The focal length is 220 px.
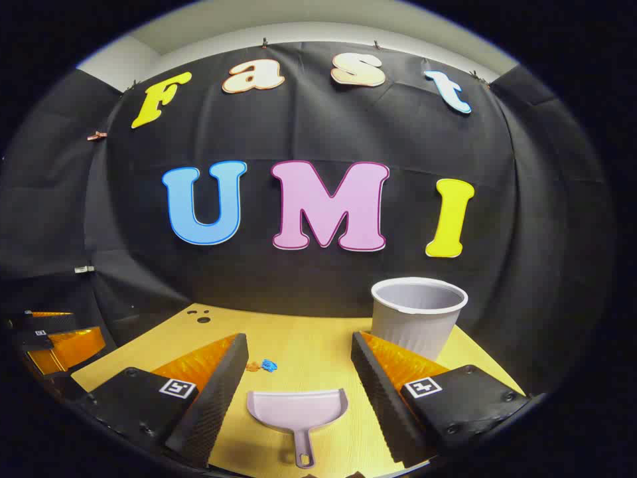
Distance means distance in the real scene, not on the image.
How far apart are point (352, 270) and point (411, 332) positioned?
367 millimetres

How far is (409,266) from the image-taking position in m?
0.692

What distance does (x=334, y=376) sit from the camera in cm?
41.8

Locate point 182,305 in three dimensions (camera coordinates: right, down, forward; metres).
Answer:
(-0.569, 0.316, 0.721)

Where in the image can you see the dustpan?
[298,411]

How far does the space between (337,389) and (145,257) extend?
33.28 inches

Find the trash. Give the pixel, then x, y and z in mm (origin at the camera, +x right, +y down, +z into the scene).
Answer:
[265,365], at (-124, 358, 430)

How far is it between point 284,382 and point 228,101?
102.3cm

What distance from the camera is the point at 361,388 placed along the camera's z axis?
1.211ft

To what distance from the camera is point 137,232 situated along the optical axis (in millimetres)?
626

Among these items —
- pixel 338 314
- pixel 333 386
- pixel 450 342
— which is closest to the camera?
pixel 333 386

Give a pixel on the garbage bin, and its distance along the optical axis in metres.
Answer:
(419, 315), 0.336 metres

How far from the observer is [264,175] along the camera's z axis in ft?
2.107

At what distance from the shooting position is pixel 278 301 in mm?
732

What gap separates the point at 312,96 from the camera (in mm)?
585

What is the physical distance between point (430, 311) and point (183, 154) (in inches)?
35.04

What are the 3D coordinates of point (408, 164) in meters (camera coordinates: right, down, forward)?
(0.305, -0.279, 0.628)

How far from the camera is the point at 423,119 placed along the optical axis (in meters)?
0.597

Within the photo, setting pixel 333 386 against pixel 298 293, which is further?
pixel 298 293

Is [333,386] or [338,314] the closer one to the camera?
[333,386]
